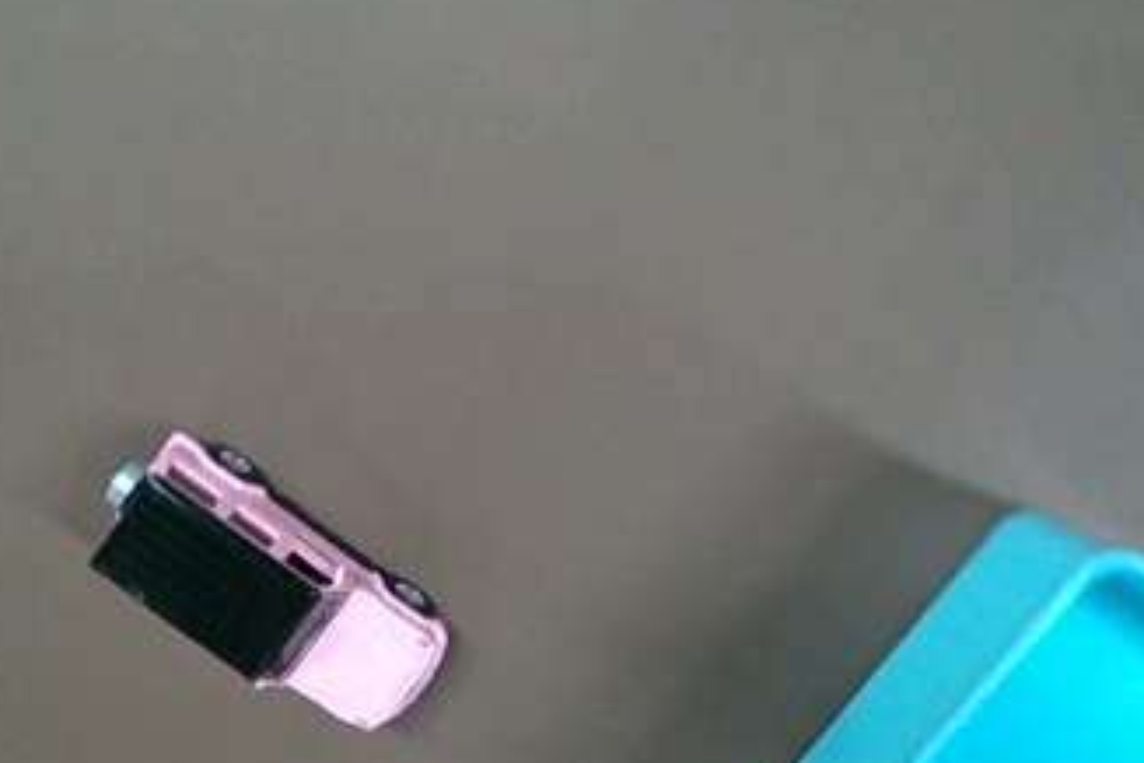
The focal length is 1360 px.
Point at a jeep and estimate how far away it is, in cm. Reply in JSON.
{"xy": [267, 600], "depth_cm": 46.2}
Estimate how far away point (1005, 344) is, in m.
0.47
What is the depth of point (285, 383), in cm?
49.4
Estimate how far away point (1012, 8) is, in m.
0.44
